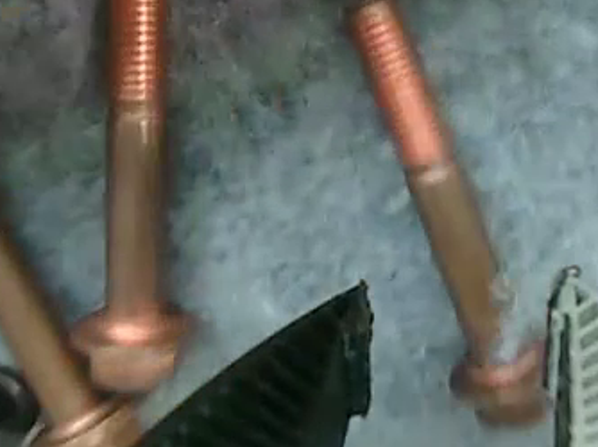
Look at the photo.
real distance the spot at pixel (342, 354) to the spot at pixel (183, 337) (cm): 3.6
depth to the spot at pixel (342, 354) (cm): 12.0
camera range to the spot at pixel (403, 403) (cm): 15.3
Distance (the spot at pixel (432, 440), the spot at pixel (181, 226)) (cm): 6.2
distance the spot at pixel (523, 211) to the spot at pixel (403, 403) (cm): 4.3
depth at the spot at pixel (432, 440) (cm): 15.5
